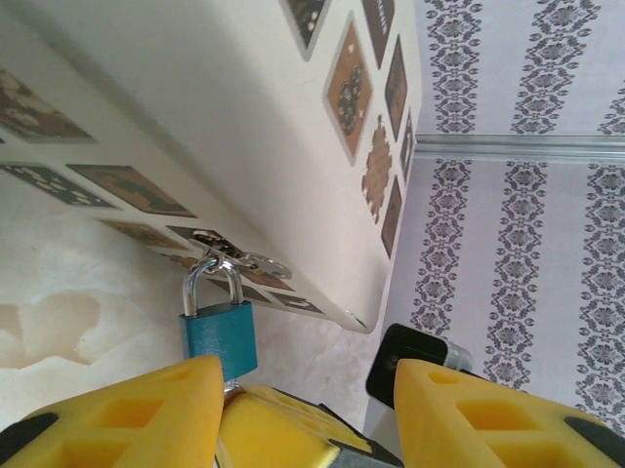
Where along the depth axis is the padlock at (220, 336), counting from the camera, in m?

The camera is 0.127 m from the padlock at (220, 336).

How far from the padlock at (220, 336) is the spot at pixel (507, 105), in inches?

Roughly 27.7 in in a straight line.

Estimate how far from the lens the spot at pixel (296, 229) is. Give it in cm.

The camera is 10.8 cm from the spot at pixel (296, 229).

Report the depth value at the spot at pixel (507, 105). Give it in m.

Close to 0.660 m.

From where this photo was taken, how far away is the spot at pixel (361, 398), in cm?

It's about 58.5 cm away.

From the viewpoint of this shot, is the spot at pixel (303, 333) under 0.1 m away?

no

